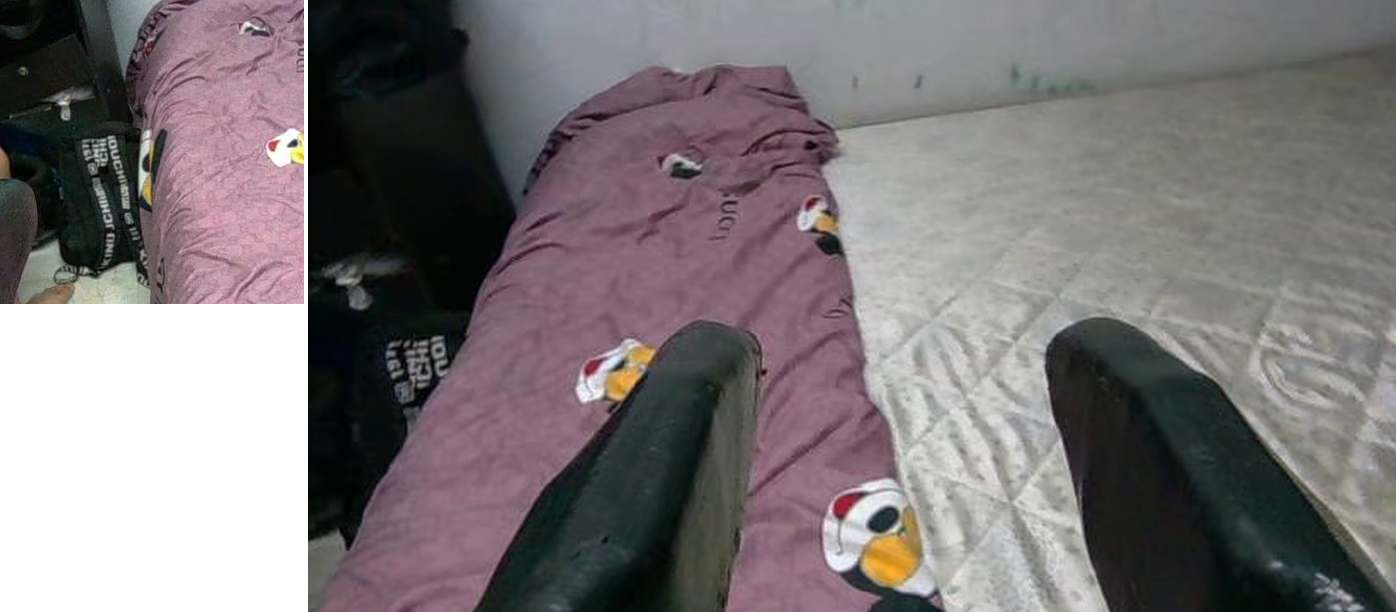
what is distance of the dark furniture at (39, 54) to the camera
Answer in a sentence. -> It's about 94.0 cm away.
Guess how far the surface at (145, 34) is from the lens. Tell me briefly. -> Somewhere near 122.3 cm.
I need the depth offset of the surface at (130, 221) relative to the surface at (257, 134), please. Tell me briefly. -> 32.0 cm more distance.
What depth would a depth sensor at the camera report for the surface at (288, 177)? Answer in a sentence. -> I'd estimate 62.3 cm.
